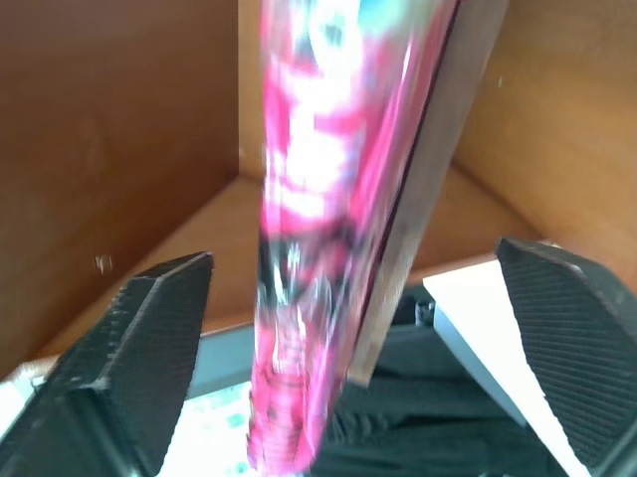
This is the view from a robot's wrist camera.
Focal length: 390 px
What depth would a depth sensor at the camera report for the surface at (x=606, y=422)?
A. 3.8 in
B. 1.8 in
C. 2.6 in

C. 2.6 in

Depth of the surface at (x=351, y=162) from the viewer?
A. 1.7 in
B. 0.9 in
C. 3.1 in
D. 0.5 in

C. 3.1 in

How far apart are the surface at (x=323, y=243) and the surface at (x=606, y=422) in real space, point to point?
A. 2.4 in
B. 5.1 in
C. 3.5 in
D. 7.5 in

A. 2.4 in

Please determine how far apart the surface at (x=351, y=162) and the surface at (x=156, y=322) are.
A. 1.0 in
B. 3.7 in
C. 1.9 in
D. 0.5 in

C. 1.9 in

